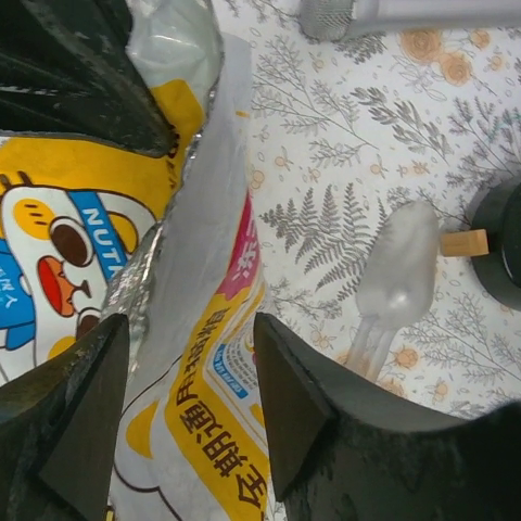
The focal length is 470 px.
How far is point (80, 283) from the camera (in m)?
0.228
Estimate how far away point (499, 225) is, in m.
0.379
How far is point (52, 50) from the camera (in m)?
0.123
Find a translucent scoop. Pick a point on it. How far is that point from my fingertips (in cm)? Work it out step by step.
Where the fingertips would meet: at (190, 323), depth ≈ 14.9 cm
Translucent scoop: at (394, 293), depth ≈ 40.2 cm
Ahead = object depth − fingertip depth = 40.2 − 14.9 = 25.3 cm
Right of the fingertips ≈ 17.4 cm
Down from the fingertips ≈ 0.6 cm
Total distance = √(ahead² + right² + down²) = √(25.3² + 17.4² + 0.6²) = 30.7 cm
